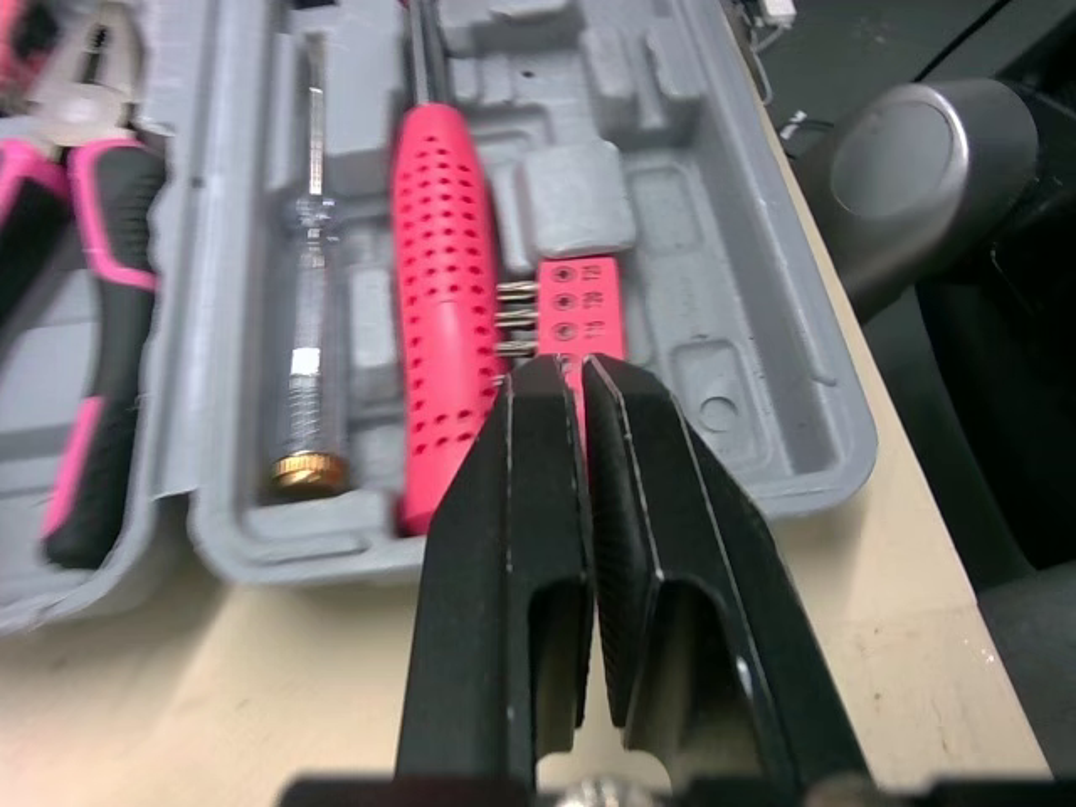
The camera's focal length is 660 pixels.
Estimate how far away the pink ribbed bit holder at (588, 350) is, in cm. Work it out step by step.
True span ≈ 1.8 cm
Opposite edges: (537, 354), (624, 348)
Span in pixels = √((624 - 537)² + (354 - 348)²) = 87 px
Depth = focal length · true span / span in pixels = 660 · 1.8 / 87 = 13.7 cm
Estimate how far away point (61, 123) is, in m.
0.167
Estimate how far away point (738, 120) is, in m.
0.163
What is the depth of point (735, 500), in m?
0.067
